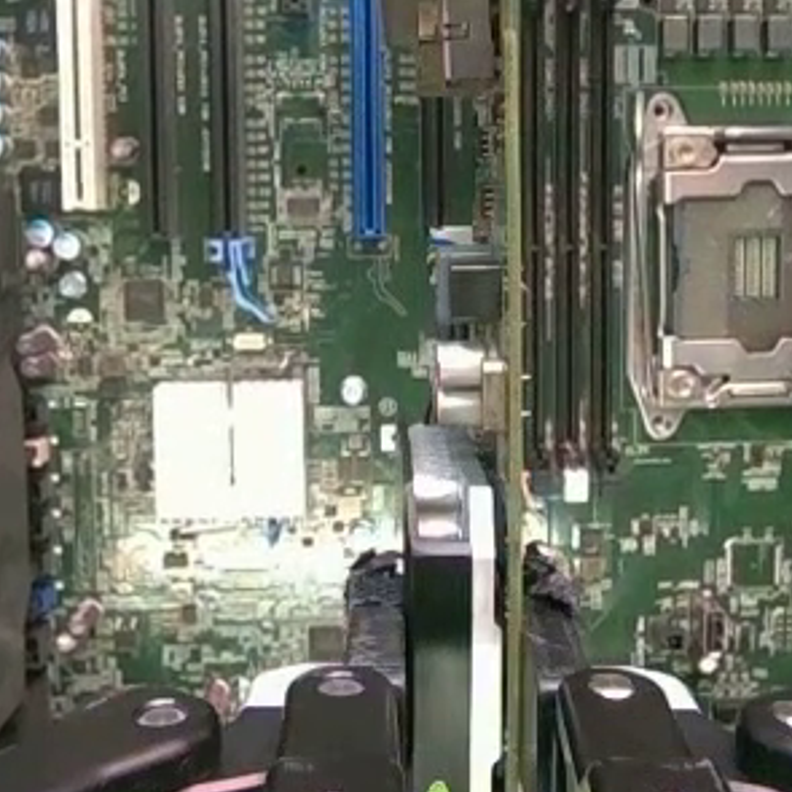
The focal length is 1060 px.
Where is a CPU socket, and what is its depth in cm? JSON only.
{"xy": [750, 216], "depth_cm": 31.5}
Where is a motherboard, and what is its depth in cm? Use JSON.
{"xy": [774, 336], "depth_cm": 31.8}
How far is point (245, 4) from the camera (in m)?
0.308
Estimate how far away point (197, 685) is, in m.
0.324
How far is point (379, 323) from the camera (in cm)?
31.6
